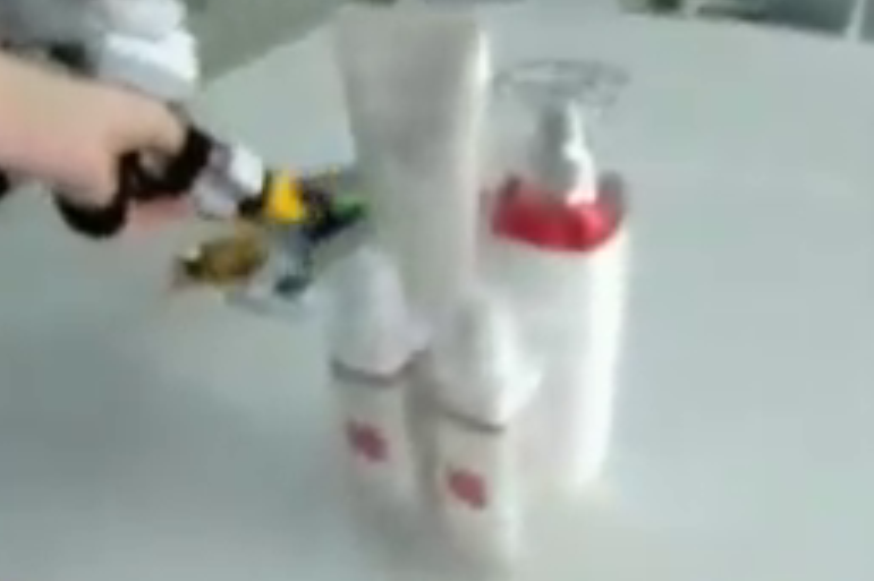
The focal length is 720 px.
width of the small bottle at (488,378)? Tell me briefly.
The estimated width of the small bottle at (488,378) is 2.8 centimeters.
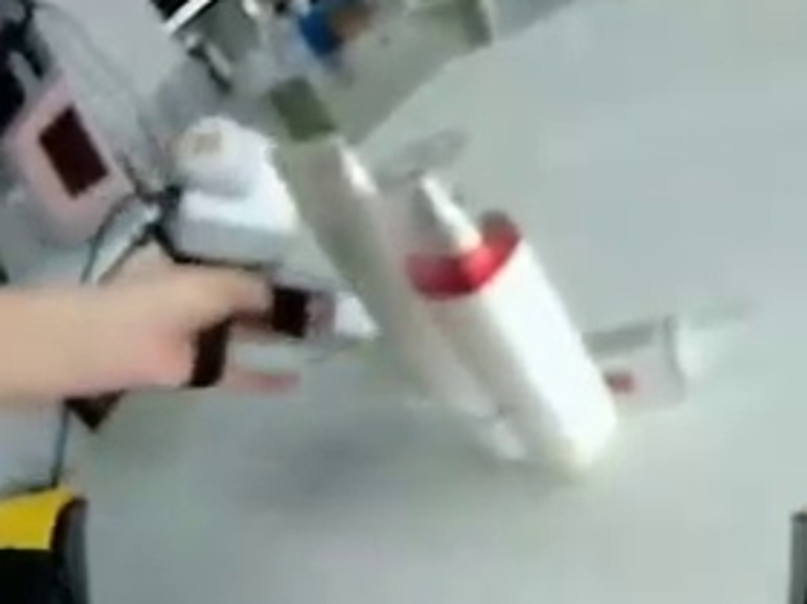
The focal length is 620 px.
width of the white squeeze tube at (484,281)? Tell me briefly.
The estimated width of the white squeeze tube at (484,281) is 4.6 centimeters.
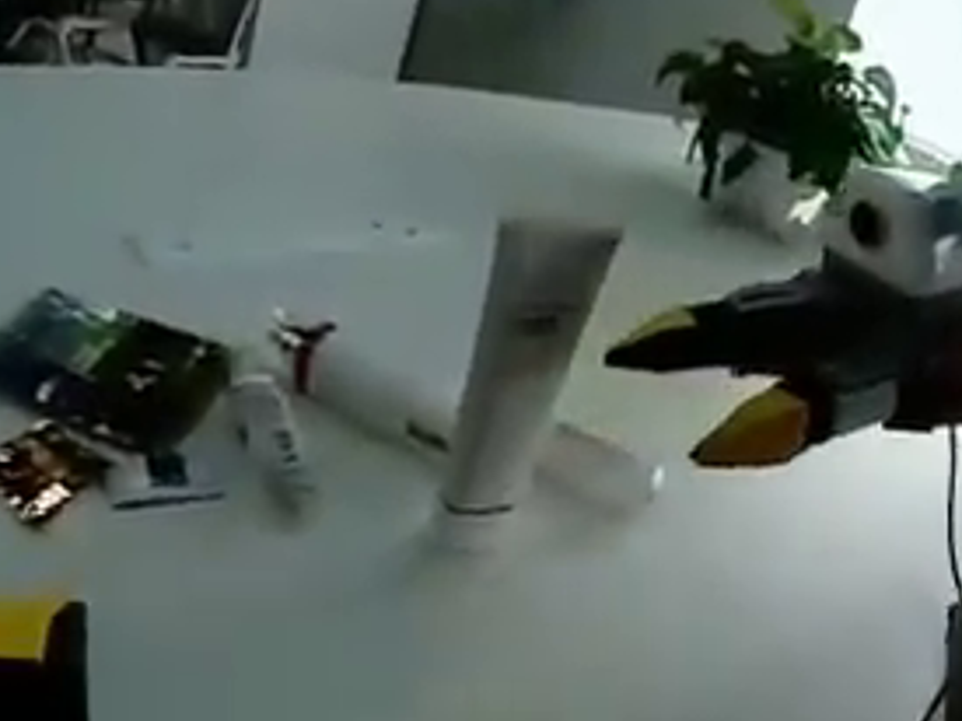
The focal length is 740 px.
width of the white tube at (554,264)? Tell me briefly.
The estimated width of the white tube at (554,264) is 4.2 centimeters.
